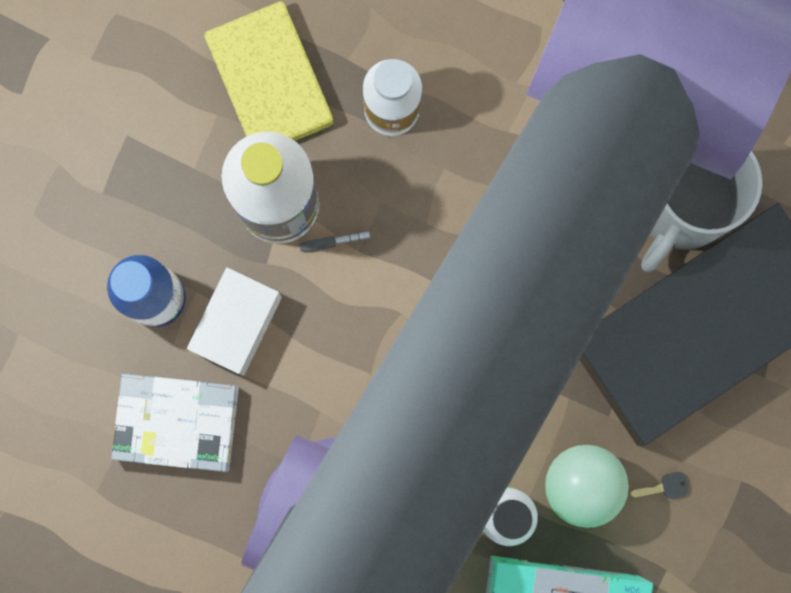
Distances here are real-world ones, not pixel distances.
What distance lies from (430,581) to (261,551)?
476mm

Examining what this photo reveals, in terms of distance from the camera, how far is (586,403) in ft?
4.51

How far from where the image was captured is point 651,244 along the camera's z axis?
138.7 centimetres

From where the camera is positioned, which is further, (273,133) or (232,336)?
(232,336)

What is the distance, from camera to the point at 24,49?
1.40 m

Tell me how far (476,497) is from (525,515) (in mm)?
514

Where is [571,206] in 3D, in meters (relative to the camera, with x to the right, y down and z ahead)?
(0.083, -0.042, 0.773)

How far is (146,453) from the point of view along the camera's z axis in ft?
4.39

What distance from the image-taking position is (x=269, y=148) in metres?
1.18

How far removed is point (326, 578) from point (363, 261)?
27.07 inches

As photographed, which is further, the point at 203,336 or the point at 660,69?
the point at 203,336

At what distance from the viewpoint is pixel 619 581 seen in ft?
4.22

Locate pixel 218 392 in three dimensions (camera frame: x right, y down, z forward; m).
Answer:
(-0.144, 0.078, 1.343)

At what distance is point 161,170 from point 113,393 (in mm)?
192

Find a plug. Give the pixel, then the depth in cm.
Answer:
(331, 241), 137.5 cm

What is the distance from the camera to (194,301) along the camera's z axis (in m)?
1.38

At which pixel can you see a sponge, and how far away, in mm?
(269,75), 1369 mm

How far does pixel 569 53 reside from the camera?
80.6cm
